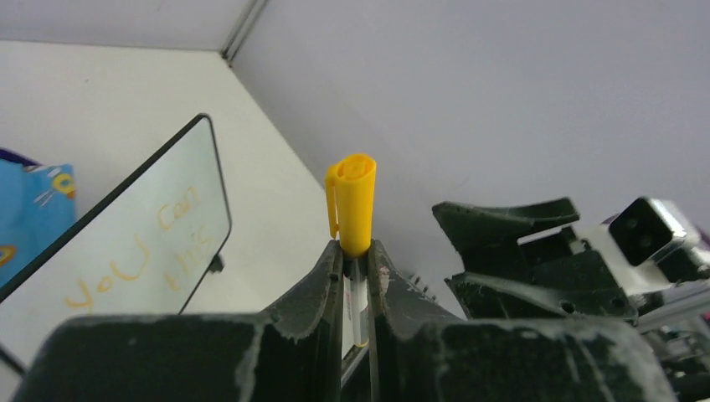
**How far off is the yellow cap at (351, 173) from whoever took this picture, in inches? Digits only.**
4.1

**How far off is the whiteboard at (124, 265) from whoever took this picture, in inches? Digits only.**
13.3

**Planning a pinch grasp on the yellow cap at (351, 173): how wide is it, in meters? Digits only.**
0.015

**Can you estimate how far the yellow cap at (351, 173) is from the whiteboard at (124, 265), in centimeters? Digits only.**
32.8

